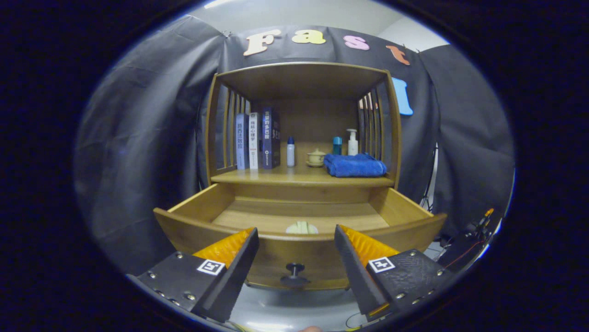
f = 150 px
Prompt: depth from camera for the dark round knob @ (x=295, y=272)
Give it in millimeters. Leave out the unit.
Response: 167

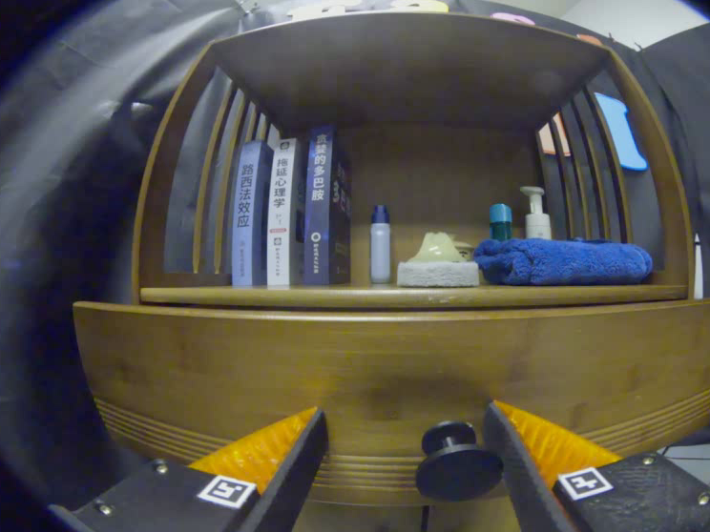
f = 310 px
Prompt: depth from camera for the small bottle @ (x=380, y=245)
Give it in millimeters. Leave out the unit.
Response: 466

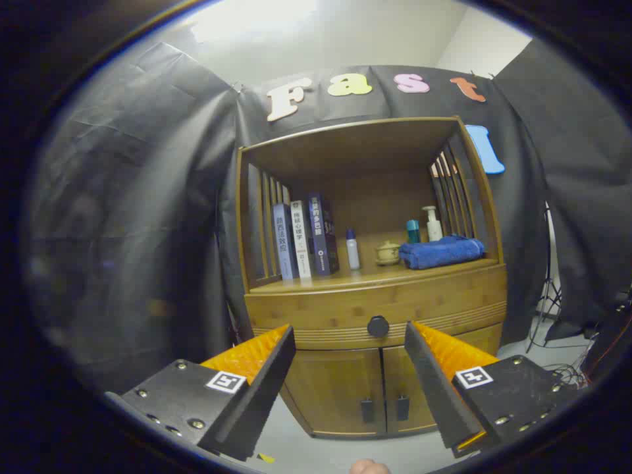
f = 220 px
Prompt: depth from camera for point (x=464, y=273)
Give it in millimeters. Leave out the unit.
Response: 332

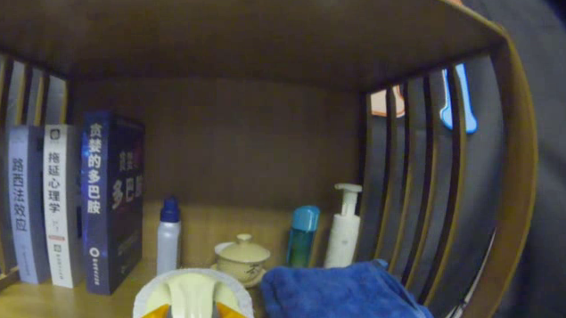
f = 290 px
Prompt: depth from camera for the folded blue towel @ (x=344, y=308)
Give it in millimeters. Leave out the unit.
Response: 253

